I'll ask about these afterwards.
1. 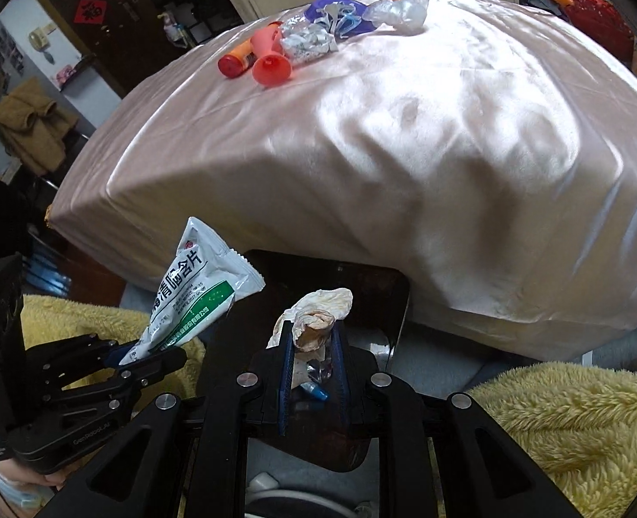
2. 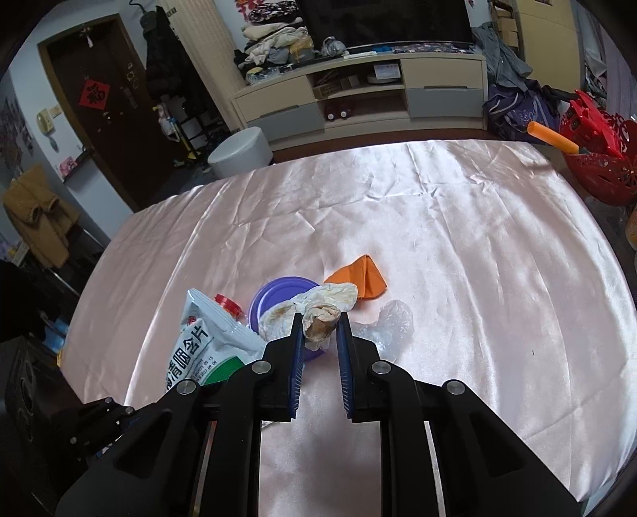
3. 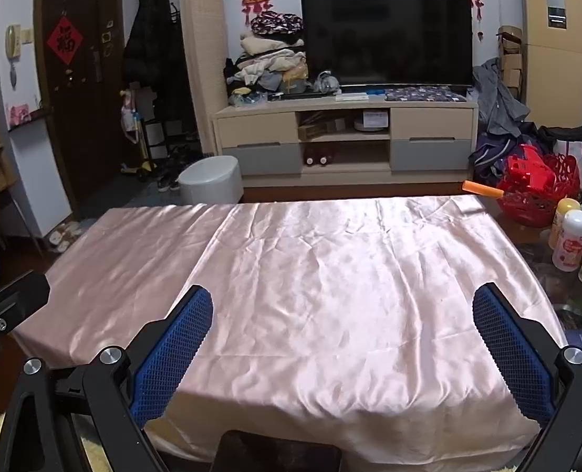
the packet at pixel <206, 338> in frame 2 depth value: 136 millimetres
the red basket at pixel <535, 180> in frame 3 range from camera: 526 millimetres
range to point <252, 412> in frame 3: 365 millimetres
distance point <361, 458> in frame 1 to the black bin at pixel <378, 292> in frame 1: 152 millimetres
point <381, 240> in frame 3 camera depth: 611 millimetres
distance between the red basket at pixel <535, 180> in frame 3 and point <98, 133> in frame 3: 2763 millimetres
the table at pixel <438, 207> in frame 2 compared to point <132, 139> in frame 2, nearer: the table at pixel <438, 207> in frame 2
